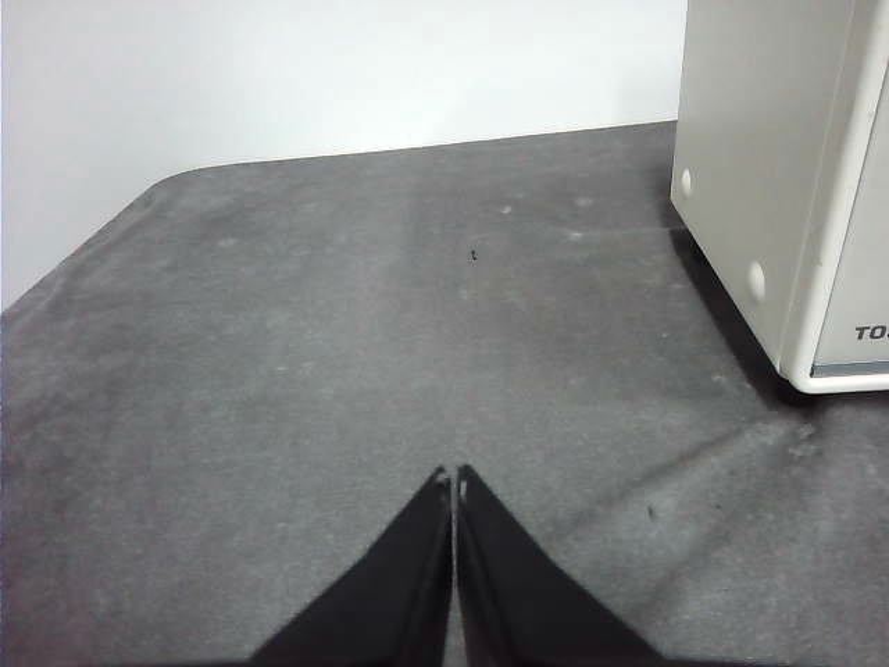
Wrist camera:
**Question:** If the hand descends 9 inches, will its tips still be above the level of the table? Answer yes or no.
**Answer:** No.

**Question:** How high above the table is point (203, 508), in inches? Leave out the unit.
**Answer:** 0.0

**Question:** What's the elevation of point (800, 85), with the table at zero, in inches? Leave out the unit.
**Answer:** 5.6

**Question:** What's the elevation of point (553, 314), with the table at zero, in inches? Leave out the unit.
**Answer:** 0.0

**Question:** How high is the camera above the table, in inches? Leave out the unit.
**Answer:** 8.2

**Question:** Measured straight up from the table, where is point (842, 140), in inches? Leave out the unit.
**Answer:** 5.2

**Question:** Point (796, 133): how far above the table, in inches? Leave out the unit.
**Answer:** 4.9

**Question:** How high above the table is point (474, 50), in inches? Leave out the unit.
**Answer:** 3.6

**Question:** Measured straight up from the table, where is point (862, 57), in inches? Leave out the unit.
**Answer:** 6.2

